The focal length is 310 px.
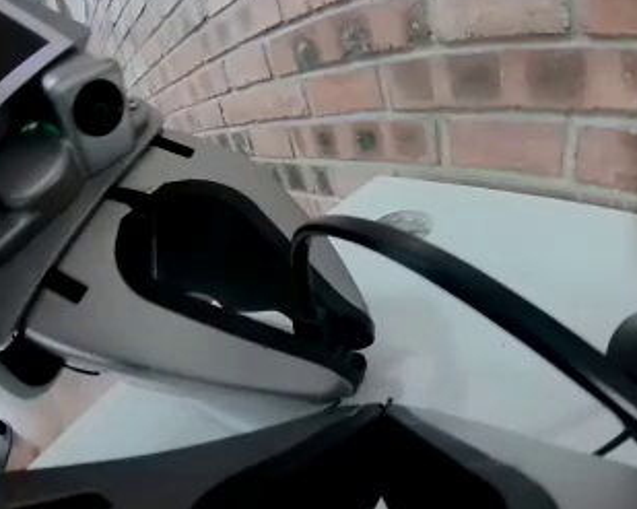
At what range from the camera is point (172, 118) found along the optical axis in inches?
29.13

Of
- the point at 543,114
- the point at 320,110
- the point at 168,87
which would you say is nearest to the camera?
the point at 543,114

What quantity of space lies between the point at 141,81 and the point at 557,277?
1.016 metres

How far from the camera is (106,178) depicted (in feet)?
0.320

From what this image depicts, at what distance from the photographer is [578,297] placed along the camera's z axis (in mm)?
142

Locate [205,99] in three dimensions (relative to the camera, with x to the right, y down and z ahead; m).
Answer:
(-0.228, -0.293, 0.567)

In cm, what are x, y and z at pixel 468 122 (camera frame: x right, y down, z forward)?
(13.4, -12.3, 24.7)

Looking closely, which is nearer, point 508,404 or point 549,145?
point 508,404

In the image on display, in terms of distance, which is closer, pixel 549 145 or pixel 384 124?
pixel 549 145

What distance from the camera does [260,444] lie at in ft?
0.245

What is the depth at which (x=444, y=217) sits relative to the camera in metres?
0.254

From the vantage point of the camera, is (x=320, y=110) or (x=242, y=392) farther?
(x=320, y=110)

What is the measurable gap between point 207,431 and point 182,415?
25 millimetres

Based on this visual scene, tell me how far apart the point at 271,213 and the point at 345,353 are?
6.0 cm

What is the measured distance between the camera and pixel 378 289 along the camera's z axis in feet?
0.693

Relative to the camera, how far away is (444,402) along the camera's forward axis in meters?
0.132

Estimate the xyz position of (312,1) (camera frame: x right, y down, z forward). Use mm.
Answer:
(-19, -272, 282)

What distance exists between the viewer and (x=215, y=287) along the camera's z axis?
140mm

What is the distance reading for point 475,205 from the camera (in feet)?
0.832

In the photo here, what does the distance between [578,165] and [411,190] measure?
0.164 metres

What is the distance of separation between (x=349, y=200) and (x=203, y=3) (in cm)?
40.7

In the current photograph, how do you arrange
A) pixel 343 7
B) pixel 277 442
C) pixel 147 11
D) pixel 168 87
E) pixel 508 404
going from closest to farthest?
pixel 277 442 → pixel 508 404 → pixel 343 7 → pixel 147 11 → pixel 168 87

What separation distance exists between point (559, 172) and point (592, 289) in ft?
0.401
